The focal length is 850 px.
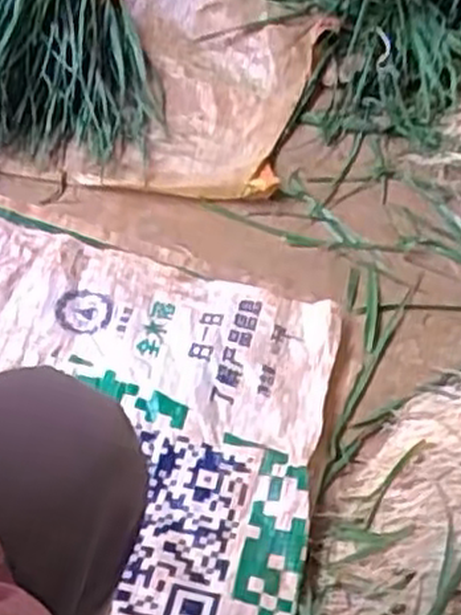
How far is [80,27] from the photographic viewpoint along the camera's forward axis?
4.522ft

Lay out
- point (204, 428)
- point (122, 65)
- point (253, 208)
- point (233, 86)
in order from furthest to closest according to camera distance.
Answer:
point (233, 86)
point (122, 65)
point (253, 208)
point (204, 428)

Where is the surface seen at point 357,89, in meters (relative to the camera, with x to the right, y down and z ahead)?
(0.204, -0.352, 1.433)

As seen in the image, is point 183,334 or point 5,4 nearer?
point 183,334

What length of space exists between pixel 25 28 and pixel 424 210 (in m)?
0.664

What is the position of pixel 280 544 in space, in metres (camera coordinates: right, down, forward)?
(0.050, 0.241, 0.856)

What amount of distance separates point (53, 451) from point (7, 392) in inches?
1.62

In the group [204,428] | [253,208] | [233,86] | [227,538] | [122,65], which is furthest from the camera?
[233,86]

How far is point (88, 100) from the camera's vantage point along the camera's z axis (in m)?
1.296

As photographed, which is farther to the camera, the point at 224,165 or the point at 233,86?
the point at 233,86

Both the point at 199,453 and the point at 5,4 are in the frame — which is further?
the point at 5,4

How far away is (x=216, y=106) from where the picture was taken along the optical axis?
1.436 metres

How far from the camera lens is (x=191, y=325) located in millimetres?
1050

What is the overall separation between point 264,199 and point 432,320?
29.4cm

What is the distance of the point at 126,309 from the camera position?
3.514ft

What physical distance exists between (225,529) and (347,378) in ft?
0.908

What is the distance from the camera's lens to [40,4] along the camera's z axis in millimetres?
1362

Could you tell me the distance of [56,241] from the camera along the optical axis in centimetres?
114.9

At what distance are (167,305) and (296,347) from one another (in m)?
0.171

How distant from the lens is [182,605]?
79.6 centimetres

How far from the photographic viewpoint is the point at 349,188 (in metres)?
1.330

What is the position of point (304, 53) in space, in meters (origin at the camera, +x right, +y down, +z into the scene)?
(0.133, -0.461, 1.611)

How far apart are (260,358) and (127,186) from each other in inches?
14.23
